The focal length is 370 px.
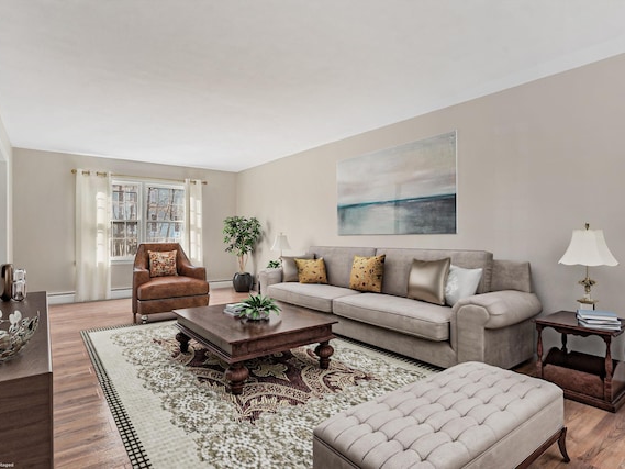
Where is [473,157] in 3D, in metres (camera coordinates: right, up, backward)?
(1.57, 0.75, -3.58)

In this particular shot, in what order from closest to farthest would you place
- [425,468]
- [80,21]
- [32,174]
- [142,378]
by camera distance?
[425,468], [80,21], [142,378], [32,174]

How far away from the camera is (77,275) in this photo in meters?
6.05

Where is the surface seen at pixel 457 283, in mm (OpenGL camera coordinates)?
(1268, -431, -3224)

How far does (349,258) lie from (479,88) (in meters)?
2.32

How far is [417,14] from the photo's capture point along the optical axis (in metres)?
2.30

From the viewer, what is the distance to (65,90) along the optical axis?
11.7 feet

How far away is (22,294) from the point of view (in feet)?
9.71

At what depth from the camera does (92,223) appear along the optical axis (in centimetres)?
621

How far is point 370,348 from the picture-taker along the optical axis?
3509 millimetres

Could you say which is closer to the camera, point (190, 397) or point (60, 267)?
point (190, 397)

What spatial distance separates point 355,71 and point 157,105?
213cm

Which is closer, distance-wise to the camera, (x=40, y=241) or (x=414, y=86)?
(x=414, y=86)

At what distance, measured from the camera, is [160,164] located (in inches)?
272

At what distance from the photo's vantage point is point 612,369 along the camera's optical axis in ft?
7.61

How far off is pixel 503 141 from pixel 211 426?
3.26 metres

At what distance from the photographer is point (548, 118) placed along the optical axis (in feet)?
10.0

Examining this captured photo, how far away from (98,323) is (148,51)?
133 inches

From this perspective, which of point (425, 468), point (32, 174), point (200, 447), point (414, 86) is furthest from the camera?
point (32, 174)

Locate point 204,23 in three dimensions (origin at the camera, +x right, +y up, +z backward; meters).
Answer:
(-0.68, 1.35, -2.42)

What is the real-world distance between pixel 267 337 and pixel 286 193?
12.6 ft

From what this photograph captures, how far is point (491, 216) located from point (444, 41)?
1.65 meters

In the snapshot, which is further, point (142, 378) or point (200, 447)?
point (142, 378)
